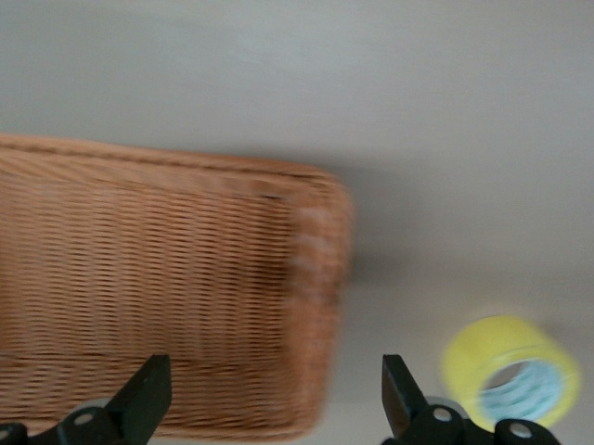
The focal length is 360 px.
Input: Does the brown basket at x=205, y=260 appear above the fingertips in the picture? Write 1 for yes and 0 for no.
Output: 1.
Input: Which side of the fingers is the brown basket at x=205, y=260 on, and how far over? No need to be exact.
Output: Left: 7 cm.
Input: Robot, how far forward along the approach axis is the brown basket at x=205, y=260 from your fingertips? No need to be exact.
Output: Roughly 15 cm.
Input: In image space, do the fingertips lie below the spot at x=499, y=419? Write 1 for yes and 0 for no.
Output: 0.
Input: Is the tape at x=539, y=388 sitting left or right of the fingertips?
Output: Right.
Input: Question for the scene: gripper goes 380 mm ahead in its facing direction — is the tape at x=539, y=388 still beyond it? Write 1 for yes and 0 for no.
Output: 0
